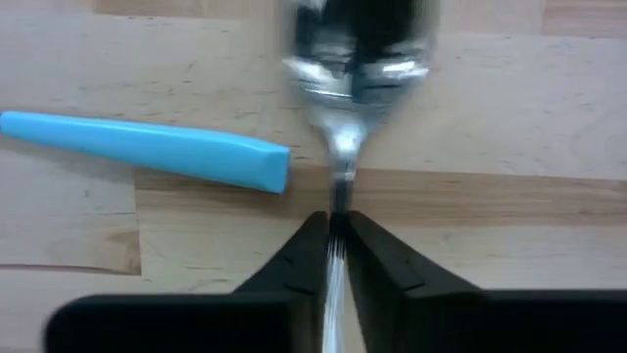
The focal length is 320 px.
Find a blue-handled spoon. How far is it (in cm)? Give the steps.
Position in the image: (148, 147)
Edge pixels: (140, 166), (148, 124)
Apparent size = √((148 − 140)² + (166 − 124)²) = 43 px
Real size ≈ 1.4 cm
Depth = focal length × real size / apparent size = 320 × 1.4 / 43 = 10.4 cm
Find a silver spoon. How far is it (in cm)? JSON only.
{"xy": [358, 53], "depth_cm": 9.6}
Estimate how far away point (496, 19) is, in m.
0.097
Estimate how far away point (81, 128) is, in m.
0.100
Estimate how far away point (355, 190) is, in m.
0.110
